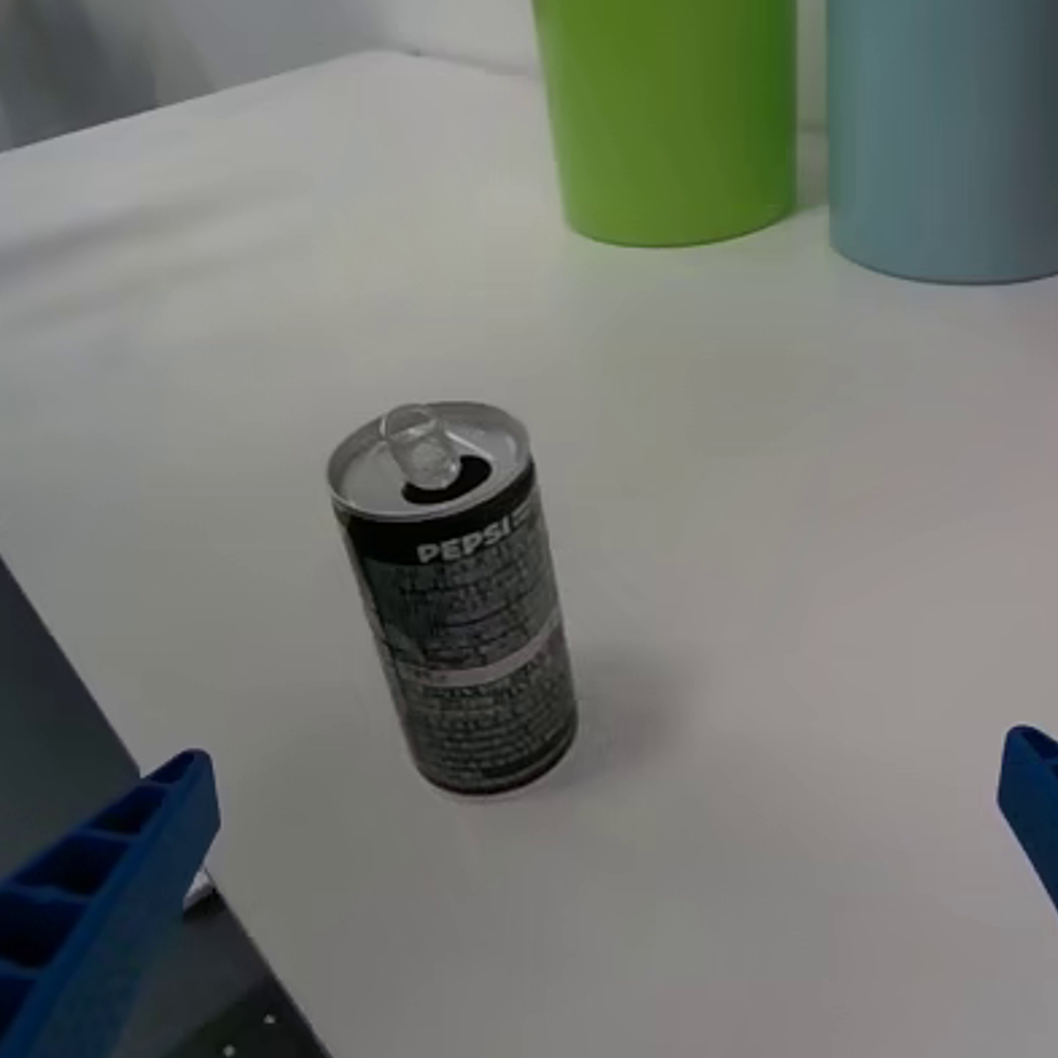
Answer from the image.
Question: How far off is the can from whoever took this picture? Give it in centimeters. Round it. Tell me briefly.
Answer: Seen from the camera, the can lies at a depth of 26 centimeters.

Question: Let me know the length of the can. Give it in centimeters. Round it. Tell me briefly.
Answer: A ruler laid along the can would read about 11 centimeters.

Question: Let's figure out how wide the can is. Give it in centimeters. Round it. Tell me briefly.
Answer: The span of the can from edge to edge is 5 centimeters.

